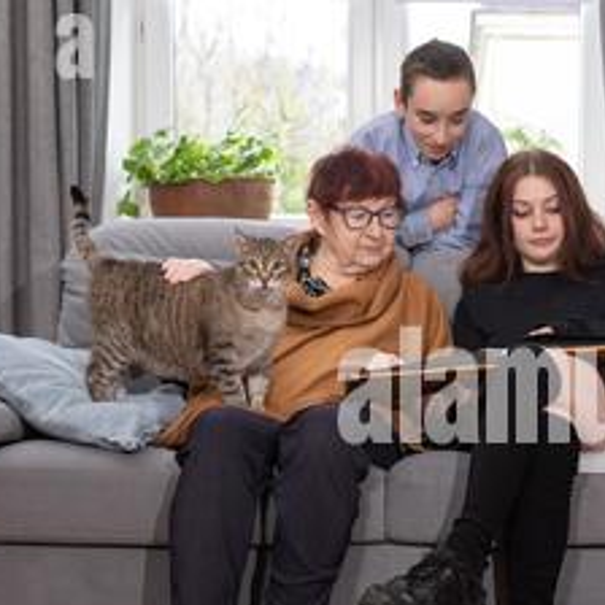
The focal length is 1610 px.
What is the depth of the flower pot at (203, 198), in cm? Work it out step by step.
Endpoints: (148, 198), (273, 198)
Actual span ≈ 33.4 cm
Span in the image = 273 − 148 = 125 px
Distance = focal length × actual span / span in the image = 1610 × 33.4 / 125 = 430.2 cm
